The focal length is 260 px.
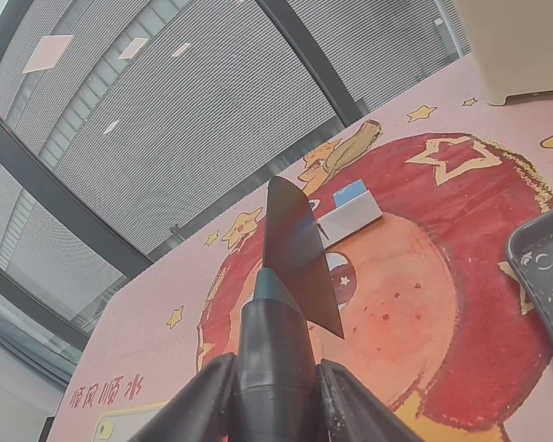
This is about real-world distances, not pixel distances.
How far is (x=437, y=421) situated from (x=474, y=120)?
27.7 cm

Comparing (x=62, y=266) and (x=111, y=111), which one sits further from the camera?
(x=62, y=266)

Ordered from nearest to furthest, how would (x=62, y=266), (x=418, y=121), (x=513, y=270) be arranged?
(x=513, y=270) < (x=418, y=121) < (x=62, y=266)

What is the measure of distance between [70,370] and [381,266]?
11.182 feet

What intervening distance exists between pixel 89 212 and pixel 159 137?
639 millimetres

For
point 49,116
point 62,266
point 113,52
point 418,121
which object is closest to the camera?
point 418,121

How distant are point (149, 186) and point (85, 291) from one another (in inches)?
45.99

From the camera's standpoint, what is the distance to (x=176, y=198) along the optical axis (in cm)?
138.8

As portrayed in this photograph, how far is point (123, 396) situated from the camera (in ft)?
0.934

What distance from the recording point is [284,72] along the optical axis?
1.026 metres

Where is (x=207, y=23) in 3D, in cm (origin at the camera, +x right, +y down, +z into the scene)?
(-28.3, -80.7, 90.7)

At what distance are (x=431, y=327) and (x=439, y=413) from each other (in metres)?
0.050

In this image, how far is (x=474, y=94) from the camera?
25.7cm

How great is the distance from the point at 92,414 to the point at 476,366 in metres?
0.490

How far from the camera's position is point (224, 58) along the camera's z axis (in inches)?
39.13

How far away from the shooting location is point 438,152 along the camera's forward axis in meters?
0.236

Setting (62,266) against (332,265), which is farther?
(62,266)

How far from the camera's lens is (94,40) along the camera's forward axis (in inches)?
34.80

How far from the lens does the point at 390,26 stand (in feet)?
2.865

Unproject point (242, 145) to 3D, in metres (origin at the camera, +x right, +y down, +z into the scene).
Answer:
(-0.159, -0.360, 1.223)

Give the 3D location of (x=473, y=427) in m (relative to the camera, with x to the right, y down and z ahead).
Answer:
(0.093, 0.097, 0.085)

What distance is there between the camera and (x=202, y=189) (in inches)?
53.53

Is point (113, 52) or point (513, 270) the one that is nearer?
point (513, 270)
